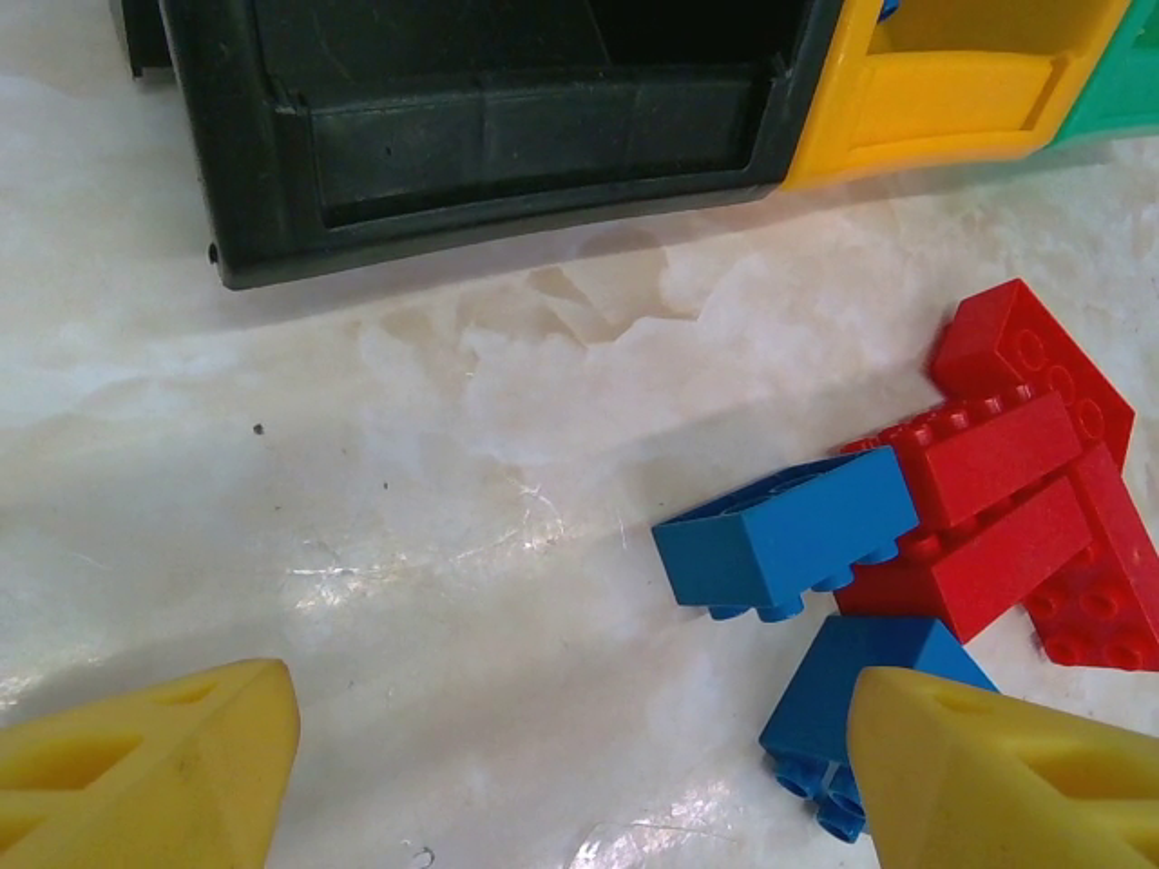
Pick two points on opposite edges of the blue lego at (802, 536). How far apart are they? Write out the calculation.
Real size ≈ 5.7 cm
Endpoints: (673, 592), (908, 491)
Apparent size = √((908 − 673)² + (592 − 491)²) = 256 px
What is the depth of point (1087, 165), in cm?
29.5
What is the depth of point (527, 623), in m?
0.146
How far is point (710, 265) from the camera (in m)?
0.189
